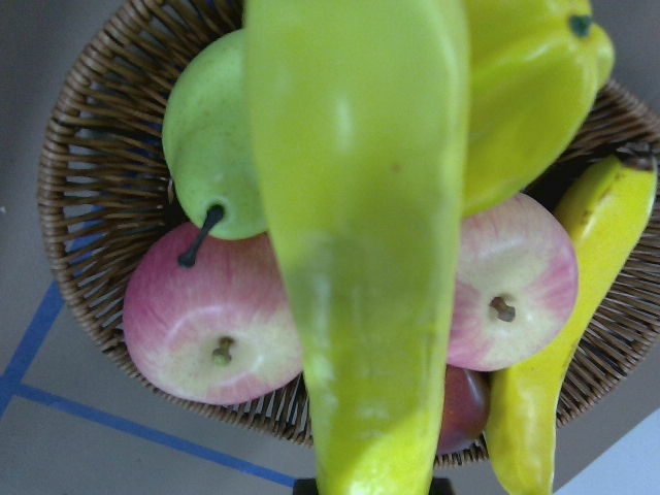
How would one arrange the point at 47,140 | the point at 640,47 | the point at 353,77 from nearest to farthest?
1. the point at 353,77
2. the point at 47,140
3. the point at 640,47

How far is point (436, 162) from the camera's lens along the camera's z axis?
120 mm

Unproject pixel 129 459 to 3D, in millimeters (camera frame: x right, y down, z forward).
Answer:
(-134, 142, 316)

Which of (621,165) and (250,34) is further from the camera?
(621,165)

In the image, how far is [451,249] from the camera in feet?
0.461

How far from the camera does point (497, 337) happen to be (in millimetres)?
198

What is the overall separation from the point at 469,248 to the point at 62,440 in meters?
0.281

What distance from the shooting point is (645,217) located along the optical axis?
0.700 feet

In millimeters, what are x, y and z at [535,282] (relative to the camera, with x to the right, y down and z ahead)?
(82, 14, 189)

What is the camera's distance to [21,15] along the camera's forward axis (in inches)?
7.55

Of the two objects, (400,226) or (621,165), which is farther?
(621,165)

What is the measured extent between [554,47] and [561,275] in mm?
94

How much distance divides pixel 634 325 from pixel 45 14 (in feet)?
1.067

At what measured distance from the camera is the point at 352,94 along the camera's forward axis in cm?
10.5

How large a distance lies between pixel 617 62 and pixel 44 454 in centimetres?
40.1

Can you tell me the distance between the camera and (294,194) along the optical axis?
11.6cm

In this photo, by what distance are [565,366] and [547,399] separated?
21mm

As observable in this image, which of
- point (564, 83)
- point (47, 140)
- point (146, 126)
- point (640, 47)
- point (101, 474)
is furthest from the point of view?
point (101, 474)

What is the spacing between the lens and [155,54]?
0.180 meters

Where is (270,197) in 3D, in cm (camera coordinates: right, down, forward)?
(-1.5, -1.2, 12.2)

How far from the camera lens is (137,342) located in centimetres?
18.6

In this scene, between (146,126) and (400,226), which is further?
(146,126)

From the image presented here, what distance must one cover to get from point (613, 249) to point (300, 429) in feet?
0.601
